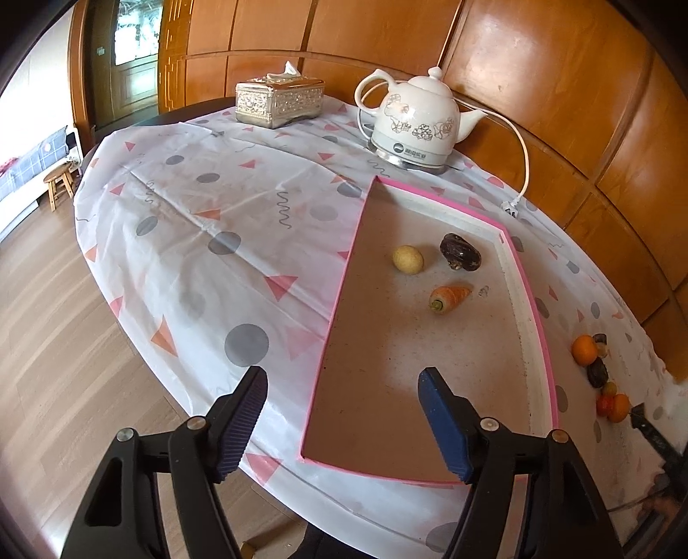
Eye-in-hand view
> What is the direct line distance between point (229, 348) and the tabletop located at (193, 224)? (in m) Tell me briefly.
Approximately 0.139m.
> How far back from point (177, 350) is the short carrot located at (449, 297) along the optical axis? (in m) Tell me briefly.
0.029m, approximately.
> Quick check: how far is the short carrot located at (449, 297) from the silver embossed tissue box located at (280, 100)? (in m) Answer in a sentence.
I'd say 0.464m.
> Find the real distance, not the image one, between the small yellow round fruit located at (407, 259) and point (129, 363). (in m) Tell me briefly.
Somewhere around 0.793m.
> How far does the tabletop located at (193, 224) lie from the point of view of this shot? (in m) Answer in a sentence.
I'd estimate 0.221m.
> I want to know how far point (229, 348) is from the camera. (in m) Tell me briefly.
About 0.163m.
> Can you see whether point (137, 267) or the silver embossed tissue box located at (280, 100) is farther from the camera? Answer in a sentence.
The silver embossed tissue box located at (280, 100) is more distant.
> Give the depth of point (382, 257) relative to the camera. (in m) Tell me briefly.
About 0.237m.
